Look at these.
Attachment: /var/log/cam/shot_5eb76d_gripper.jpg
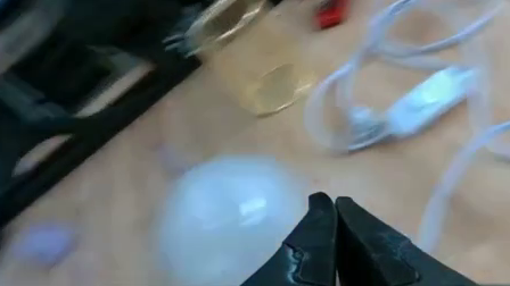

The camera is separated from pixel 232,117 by 43.5 centimetres.
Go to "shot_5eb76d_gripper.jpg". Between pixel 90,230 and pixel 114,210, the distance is 3.7 centimetres.
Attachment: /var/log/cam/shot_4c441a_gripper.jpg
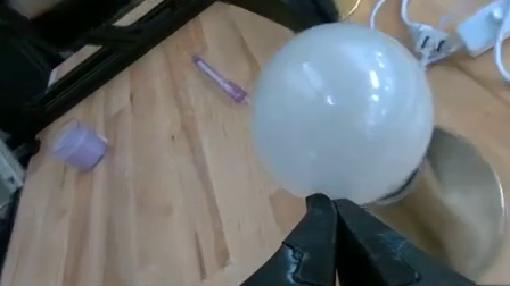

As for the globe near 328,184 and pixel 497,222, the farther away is pixel 497,222.
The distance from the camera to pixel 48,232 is 43.3 centimetres.
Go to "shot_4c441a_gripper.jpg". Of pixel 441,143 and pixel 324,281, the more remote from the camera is pixel 441,143.
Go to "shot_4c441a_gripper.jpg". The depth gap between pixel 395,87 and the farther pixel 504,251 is 7.8 centimetres.
